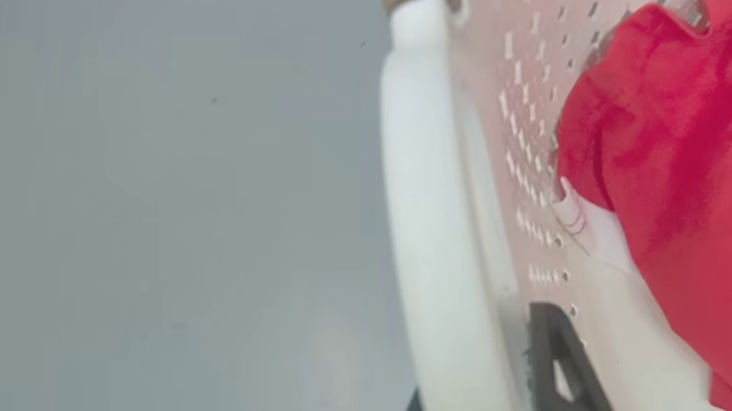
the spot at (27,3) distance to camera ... 53cm
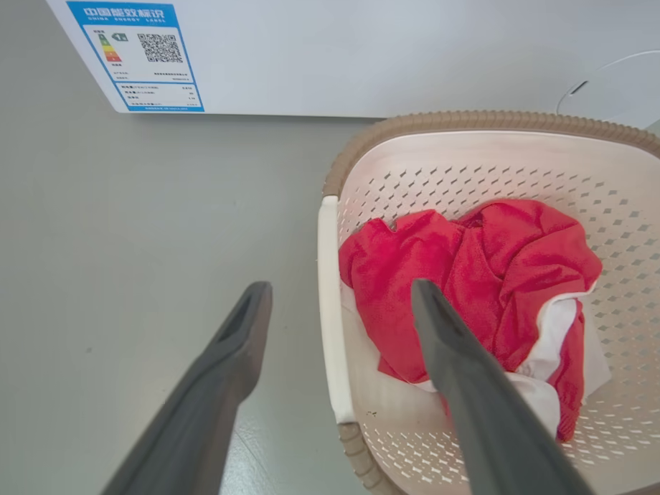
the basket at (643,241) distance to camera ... 27cm
